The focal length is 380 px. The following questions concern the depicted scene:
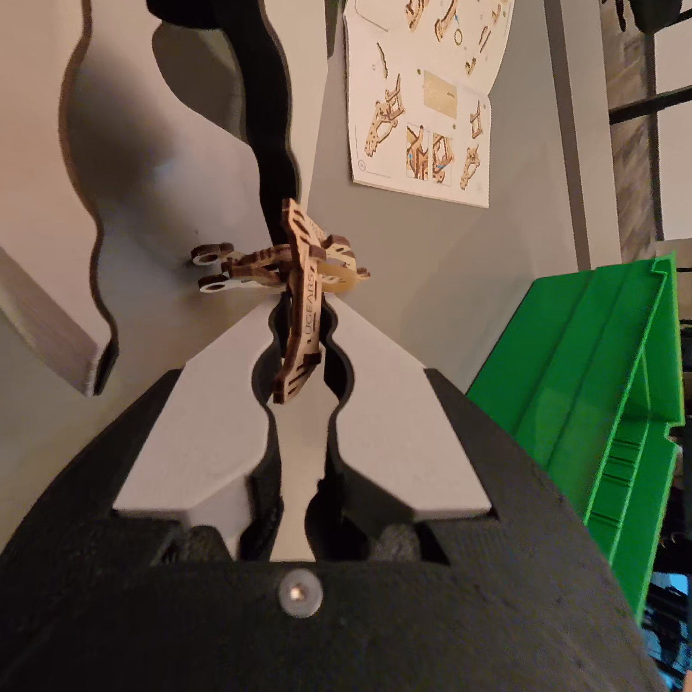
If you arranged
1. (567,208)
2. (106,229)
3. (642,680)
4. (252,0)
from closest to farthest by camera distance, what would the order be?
(642,680) → (252,0) → (106,229) → (567,208)

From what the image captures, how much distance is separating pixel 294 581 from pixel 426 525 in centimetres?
2.4

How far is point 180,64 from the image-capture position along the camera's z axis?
0.367 ft

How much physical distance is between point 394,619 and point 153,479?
0.147ft

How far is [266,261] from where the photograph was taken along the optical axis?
0.405 feet

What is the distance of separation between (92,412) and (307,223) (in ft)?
0.344

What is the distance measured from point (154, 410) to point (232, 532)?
30 mm

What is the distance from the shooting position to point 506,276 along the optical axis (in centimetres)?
36.5

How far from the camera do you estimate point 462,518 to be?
67 mm

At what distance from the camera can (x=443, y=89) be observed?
267mm

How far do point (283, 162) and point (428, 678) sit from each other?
0.118m

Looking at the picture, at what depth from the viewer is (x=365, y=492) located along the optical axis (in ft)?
0.230

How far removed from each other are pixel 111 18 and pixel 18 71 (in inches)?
4.61

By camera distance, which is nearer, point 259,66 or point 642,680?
point 642,680

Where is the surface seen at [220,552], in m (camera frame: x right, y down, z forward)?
(-0.019, 0.031, 0.056)

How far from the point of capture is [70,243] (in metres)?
0.064

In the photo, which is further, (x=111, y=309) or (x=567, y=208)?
(x=567, y=208)

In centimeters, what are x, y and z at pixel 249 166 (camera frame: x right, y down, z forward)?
(-4.6, -8.4, 16.9)

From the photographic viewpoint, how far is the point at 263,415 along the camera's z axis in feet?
0.263

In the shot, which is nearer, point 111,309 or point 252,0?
point 252,0

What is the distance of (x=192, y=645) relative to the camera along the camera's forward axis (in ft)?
0.145

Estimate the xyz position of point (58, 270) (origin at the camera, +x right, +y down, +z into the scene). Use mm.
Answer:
(-54, -14, 64)

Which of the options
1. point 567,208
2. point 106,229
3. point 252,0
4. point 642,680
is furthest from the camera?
point 567,208
